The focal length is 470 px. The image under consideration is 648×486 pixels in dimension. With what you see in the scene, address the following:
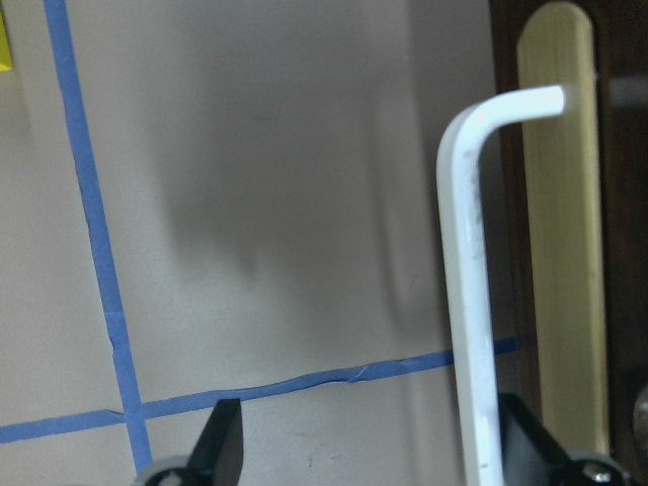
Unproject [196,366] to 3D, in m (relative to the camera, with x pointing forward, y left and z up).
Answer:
(0.286, 0.082, -0.075)

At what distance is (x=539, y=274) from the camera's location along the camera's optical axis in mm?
192

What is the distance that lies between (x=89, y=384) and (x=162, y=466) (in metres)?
0.20

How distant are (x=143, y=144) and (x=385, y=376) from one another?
20.3 centimetres

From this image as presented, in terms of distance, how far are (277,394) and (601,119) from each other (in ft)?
0.76

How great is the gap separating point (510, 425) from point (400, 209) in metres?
0.17

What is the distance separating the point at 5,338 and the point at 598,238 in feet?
0.98

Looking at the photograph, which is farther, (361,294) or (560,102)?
(361,294)

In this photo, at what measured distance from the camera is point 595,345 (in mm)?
168

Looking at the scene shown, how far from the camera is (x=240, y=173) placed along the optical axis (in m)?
0.27

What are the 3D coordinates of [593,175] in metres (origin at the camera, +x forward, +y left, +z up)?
(0.157, -0.087, 0.022)

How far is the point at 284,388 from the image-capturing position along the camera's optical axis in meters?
0.30

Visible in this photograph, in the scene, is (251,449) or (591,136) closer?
(591,136)

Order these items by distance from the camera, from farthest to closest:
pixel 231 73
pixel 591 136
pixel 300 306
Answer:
pixel 300 306
pixel 231 73
pixel 591 136

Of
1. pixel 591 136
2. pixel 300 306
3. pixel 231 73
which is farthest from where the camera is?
pixel 300 306

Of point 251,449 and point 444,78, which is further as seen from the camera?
point 251,449

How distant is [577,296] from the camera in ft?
0.57

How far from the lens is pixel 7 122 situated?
0.24 metres

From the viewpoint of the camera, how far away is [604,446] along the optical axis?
0.572 ft

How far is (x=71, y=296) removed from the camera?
0.27 metres

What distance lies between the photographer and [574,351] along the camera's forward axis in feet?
0.59

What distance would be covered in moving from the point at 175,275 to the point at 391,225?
13.1cm

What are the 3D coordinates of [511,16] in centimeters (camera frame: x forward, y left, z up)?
(17.9, -6.8, 8.6)
